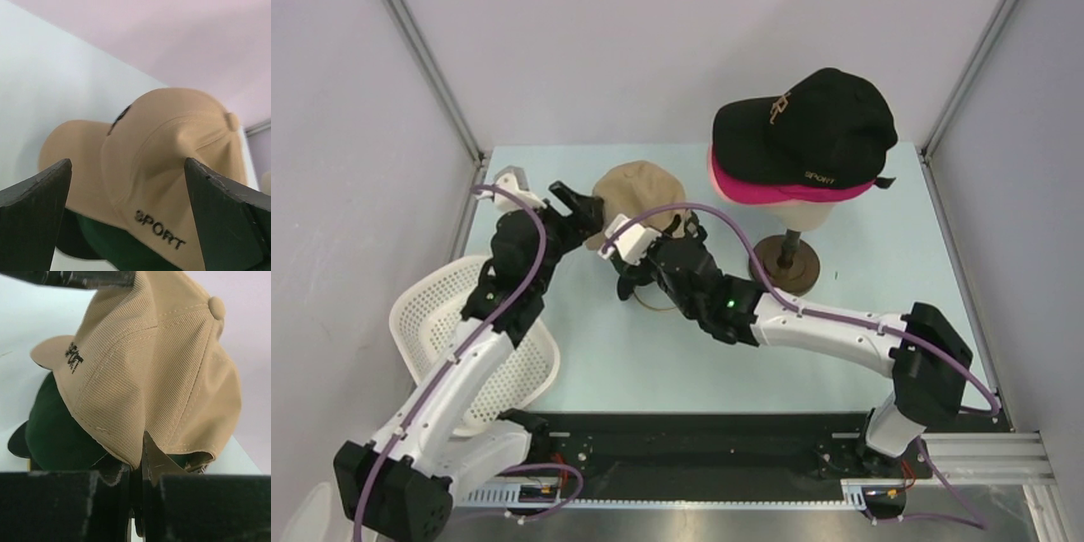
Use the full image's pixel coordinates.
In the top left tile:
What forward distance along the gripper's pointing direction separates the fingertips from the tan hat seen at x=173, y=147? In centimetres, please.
1.2cm.
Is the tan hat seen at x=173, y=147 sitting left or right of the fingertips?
Right.
